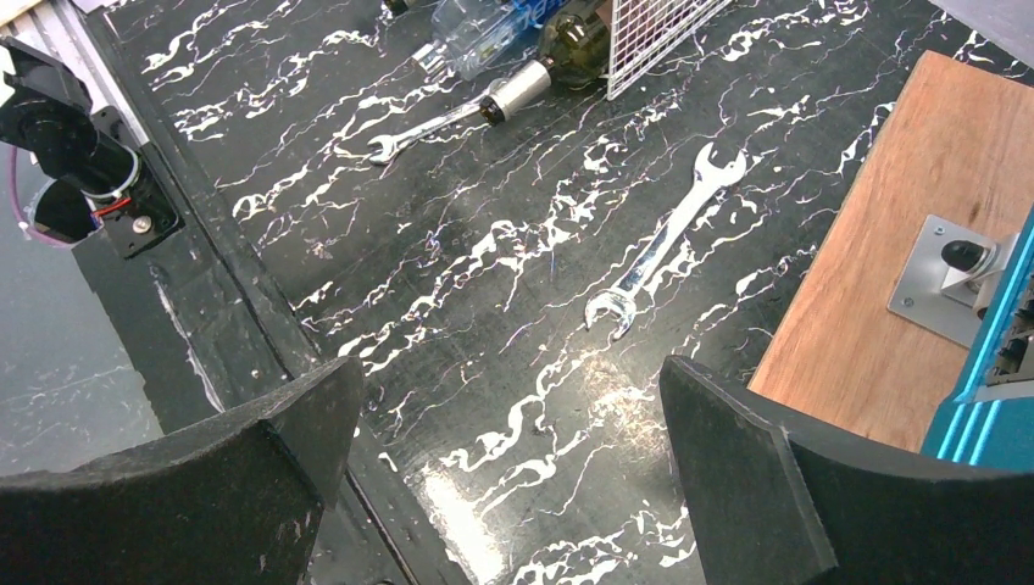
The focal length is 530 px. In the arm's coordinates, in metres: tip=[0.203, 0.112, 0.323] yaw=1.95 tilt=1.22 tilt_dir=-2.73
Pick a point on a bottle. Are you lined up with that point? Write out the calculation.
Bottle: pixel (568, 63)
Going straight down, the gripper lands at: (547, 448)
Offset right in the picture ≈ 0.032 m
Offset up in the picture ≈ 0.345 m
Picture right, in the arm's axes = (cos(yaw), sin(yaw)) = (cos(1.95), sin(1.95)) = (-0.370, 0.929)
Picture up, in the arm's axes = (-sin(yaw), cos(yaw)) = (-0.929, -0.370)
Move = offset right × picture right + offset up × picture up = 0.032 × (-0.370, 0.929) + 0.345 × (-0.929, -0.370) = (-0.332, -0.098) m
Target = tip + move = (0.203, 0.112) + (-0.332, -0.098) = (-0.129, 0.014) m
Length of the move = √((-0.332)² + (-0.098)²) = 0.346 m
Lined up (within 0.02 m)? 0.346 ≥ 0.02, so no
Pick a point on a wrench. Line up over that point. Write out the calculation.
Wrench: pixel (615, 299)
Going straight down, the gripper lands at: (547, 448)
Offset right in the picture ≈ 0.064 m
Offset up in the picture ≈ 0.128 m
Picture right, in the arm's axes = (cos(yaw), sin(yaw)) = (cos(1.95), sin(1.95)) = (-0.370, 0.929)
Picture up, in the arm's axes = (-sin(yaw), cos(yaw)) = (-0.929, -0.370)
Move = offset right × picture right + offset up × picture up = 0.064 × (-0.370, 0.929) + 0.128 × (-0.929, -0.370) = (-0.143, 0.012) m
Target = tip + move = (0.203, 0.112) + (-0.143, 0.012) = (0.060, 0.124) m
Length of the move = √((-0.143)² + 0.012²) = 0.144 m
Lined up before moving (within 0.02 m)? 0.144 ≥ 0.02, so no
